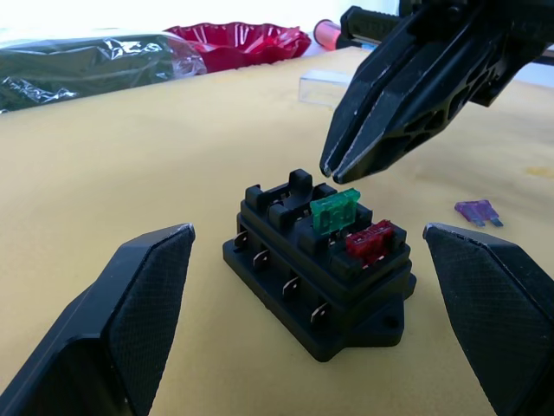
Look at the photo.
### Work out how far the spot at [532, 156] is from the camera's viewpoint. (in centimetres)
25.5 centimeters

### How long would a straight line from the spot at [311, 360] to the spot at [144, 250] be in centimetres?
7.3 centimeters

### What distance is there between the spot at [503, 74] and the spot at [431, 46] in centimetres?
4.7 centimeters

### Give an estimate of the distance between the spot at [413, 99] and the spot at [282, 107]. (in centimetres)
25.2 centimeters

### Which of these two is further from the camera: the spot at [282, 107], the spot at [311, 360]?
the spot at [282, 107]

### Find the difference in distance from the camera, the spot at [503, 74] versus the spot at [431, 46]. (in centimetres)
2.6 centimeters

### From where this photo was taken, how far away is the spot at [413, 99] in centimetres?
10.0 centimeters

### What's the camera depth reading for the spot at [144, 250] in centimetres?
7.5 centimeters

